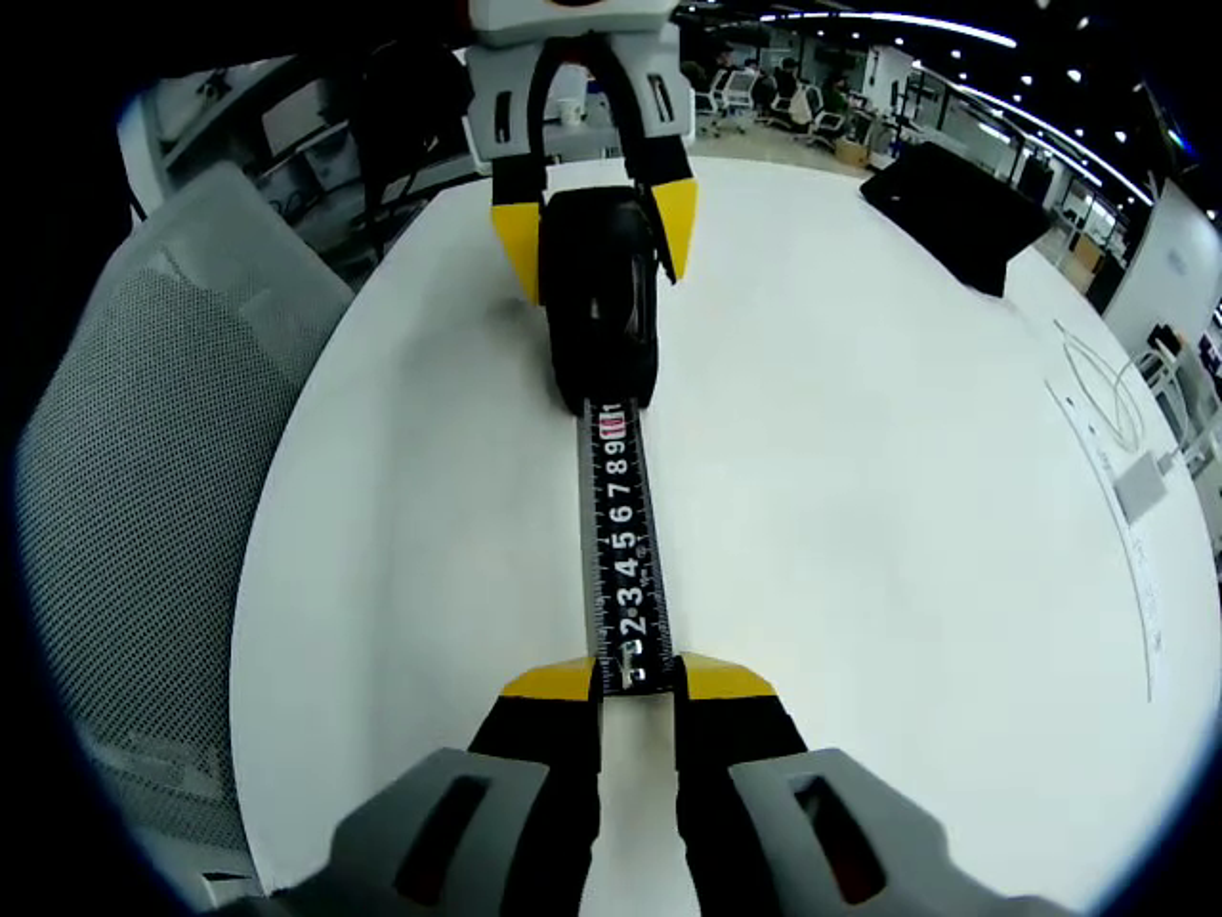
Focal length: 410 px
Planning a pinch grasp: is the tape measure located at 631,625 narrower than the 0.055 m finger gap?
yes
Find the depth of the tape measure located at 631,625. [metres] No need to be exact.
0.12
